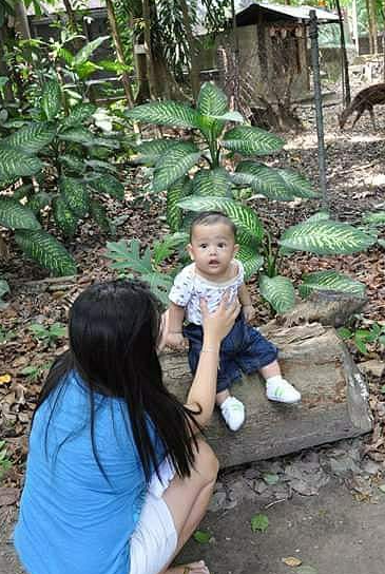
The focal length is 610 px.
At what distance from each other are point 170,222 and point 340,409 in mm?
1427

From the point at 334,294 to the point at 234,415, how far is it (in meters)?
1.07

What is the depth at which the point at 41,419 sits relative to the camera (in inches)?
66.9

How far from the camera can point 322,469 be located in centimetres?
238

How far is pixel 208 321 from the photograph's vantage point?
80.5 inches

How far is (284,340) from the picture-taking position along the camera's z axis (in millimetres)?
2511

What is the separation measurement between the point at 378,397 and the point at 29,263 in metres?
2.82

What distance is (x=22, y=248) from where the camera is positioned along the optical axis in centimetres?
396

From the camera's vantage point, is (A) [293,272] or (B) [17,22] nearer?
(A) [293,272]

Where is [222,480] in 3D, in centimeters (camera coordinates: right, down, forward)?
(12, 77, 238)

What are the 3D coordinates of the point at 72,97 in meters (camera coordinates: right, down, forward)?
(-1.11, -1.75, 5.68)

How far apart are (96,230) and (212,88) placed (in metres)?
2.25

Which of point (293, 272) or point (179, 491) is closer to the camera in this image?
point (179, 491)

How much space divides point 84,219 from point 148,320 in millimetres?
3804

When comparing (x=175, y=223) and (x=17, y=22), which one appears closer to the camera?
(x=175, y=223)

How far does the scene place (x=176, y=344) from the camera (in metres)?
2.25

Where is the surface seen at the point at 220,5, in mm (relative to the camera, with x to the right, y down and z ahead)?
(471, -4623, 10100)

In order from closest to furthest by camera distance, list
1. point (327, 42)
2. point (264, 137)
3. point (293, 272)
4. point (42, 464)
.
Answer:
1. point (42, 464)
2. point (264, 137)
3. point (293, 272)
4. point (327, 42)

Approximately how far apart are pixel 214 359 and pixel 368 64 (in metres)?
18.4

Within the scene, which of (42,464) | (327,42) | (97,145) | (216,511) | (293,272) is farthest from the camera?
(327,42)

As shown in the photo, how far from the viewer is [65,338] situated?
3.42 m

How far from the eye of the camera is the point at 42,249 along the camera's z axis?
393 cm

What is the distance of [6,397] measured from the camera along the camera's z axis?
2.97 meters
